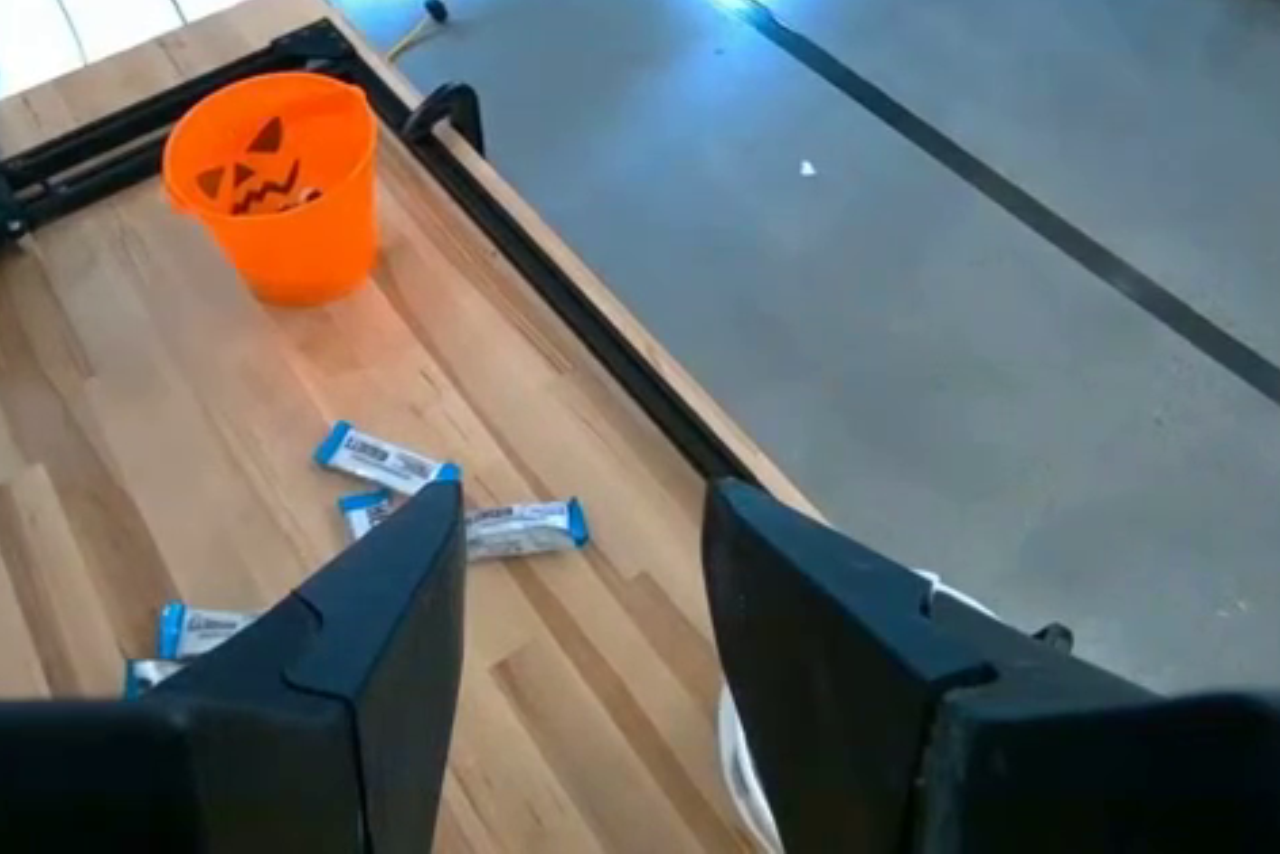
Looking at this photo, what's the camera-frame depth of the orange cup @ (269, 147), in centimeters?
around 68.4 cm
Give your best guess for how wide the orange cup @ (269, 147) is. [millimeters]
around 139 mm
